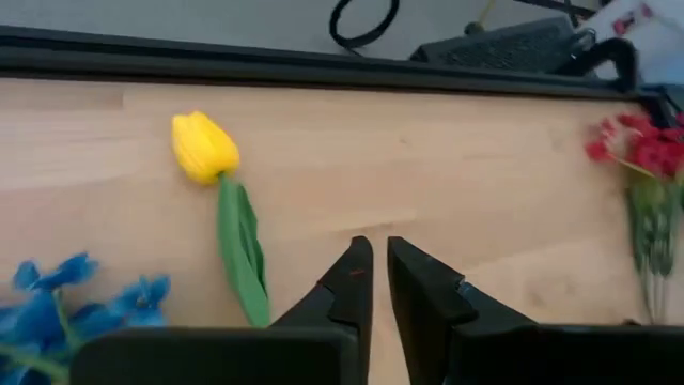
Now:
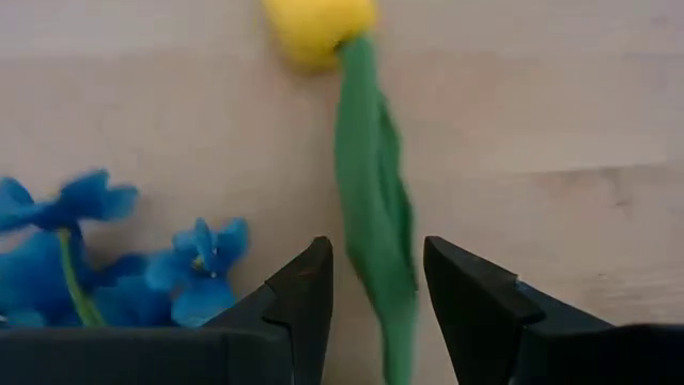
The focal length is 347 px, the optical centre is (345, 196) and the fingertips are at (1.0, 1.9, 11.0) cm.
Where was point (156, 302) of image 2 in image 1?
[115, 324]
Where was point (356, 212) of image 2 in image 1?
[231, 264]
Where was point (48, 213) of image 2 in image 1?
[55, 279]
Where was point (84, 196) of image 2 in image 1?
[72, 268]
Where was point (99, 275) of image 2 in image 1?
[75, 316]
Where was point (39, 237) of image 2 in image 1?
[40, 296]
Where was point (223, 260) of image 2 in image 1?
[155, 297]
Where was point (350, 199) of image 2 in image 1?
[227, 256]
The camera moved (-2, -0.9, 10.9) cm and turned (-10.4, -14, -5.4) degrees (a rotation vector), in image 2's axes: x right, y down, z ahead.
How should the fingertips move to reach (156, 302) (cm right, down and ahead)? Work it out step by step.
In image 1: (115, 324)
Lens distortion: small
Without the rotation = (115, 324) rotated by (10.4, 14, 5.4) degrees = (222, 231)
Disparity in y = 231 - 302 = -71 px
Pixels from centre = 231 - 196 = 35 px
Depth = (focal length * move down - pixels from centre * move ahead) / disparity = (347 * (-0.9) - 35 * 10.9) / (-71) = (-312.3 - 381.5) / (-71) = -693.8 / (-71) = 9.8 cm
Right of the camera = (x - centre x) * depth / focal length = (156 - 345) * 9.8 / 347 = -5.3 cm
Down from the camera = (y - centre y) * depth / focal length = (302 - 196) * 9.8 / 347 = 3.0 cm
Offset = (right, down, depth) - fingertips = (-5.3, 3.0, 9.8) - (1.0, 1.9, 11.0) = (-6.3, 1.1, -1.2) cm
Between the fingers? no
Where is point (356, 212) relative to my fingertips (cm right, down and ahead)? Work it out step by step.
In image 1: (231, 264)
Lens distortion: small
Without the rotation = (231, 264) rotated by (10.4, 14, 5.4) degrees = (318, 192)
Disparity in x = 318 - 356 = -38 px
Pixels from centre = 318 - 345 = -27 px
Depth = (focal length * move right - pixels from centre * move ahead) / disparity = (347 * (-2) - (-27) * 10.9) / (-38) = (-694 - (-294.3)) / (-38) = -399.7 / (-38) = 10.5 cm
Right of the camera = (x - centre x) * depth / focal length = (356 - 345) * 10.5 / 347 = 0.3 cm
Down from the camera = (y - centre y) * depth / focal length = (212 - 196) * 10.5 / 347 = 0.5 cm
Offset = (right, down, depth) - fingertips = (0.3, 0.5, 10.5) - (1.0, 1.9, 11.0) = (-0.7, -1.4, -0.5) cm
Between the fingers? maybe
